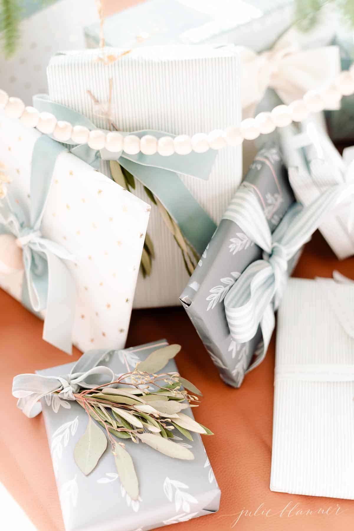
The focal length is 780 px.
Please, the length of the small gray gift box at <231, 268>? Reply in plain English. Based on the photo, the length of the small gray gift box at <231, 268> is estimated at 24.9 centimeters.
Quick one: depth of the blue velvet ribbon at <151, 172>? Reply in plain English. Measured from the camera, the blue velvet ribbon at <151, 172> is 81.1 centimeters away.
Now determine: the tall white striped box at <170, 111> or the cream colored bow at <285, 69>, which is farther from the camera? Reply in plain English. From the camera's viewpoint, the farther of the tall white striped box at <170, 111> and the cream colored bow at <285, 69> is the cream colored bow.
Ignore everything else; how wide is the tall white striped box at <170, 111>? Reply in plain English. Side to side, the width of the tall white striped box at <170, 111> is about 25.9 centimeters.
